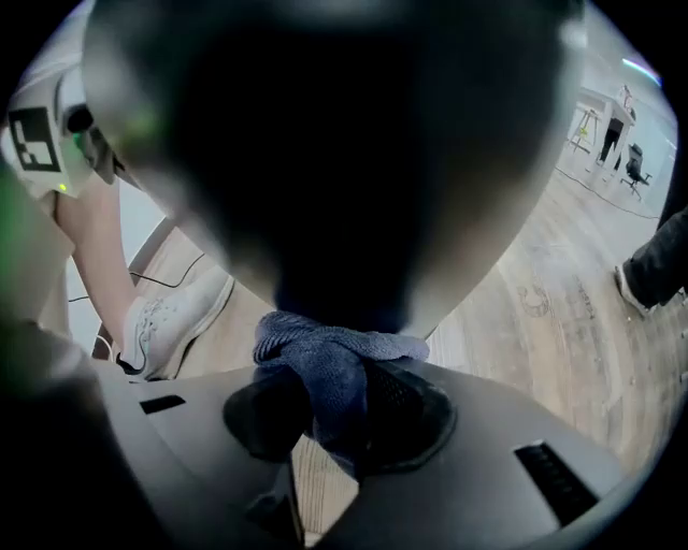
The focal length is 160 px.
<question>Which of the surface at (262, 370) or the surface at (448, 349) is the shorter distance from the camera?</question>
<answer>The surface at (262, 370) is in front.</answer>
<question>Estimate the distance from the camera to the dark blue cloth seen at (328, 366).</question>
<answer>7.2 cm, roughly.</answer>
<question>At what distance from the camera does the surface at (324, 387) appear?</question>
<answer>The depth is 6.9 cm.</answer>
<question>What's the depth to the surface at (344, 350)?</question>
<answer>7.8 cm or so.</answer>
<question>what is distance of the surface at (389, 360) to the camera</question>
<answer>8.4 cm.</answer>
